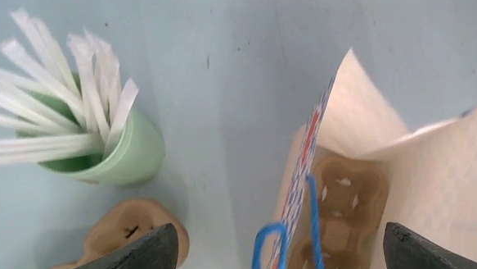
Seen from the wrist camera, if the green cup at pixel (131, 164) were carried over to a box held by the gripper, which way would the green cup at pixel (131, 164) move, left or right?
right
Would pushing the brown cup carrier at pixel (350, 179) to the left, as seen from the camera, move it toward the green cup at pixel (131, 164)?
yes
